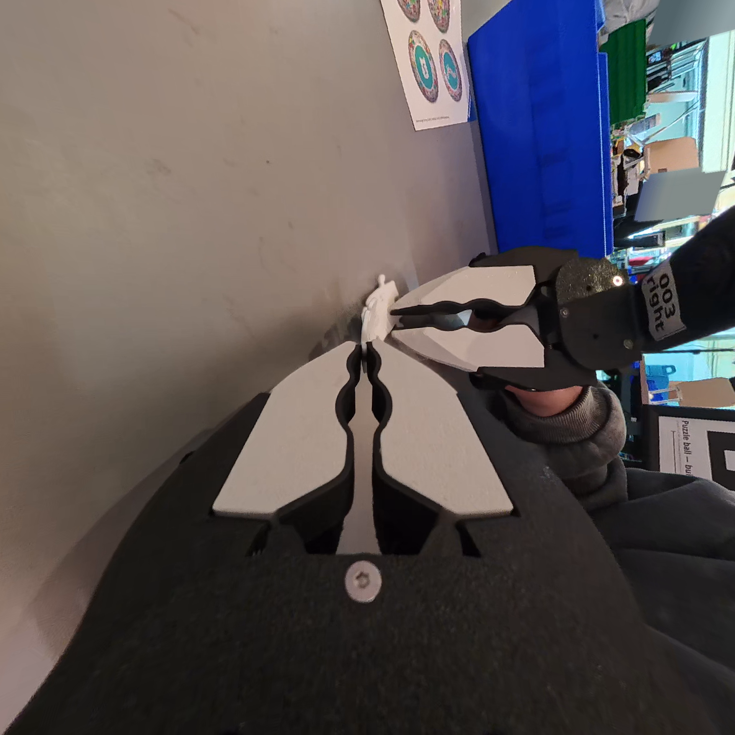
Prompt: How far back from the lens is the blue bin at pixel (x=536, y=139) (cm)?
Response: About 30.3 centimetres

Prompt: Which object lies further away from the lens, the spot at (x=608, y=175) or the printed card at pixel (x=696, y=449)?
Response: The printed card at pixel (x=696, y=449)

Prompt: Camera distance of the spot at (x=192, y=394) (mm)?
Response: About 111 millimetres

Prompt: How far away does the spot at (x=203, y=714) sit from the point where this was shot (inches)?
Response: About 1.5 inches

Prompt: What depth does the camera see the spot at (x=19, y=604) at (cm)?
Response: About 7.9 centimetres

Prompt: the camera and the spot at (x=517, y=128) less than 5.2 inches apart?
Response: No

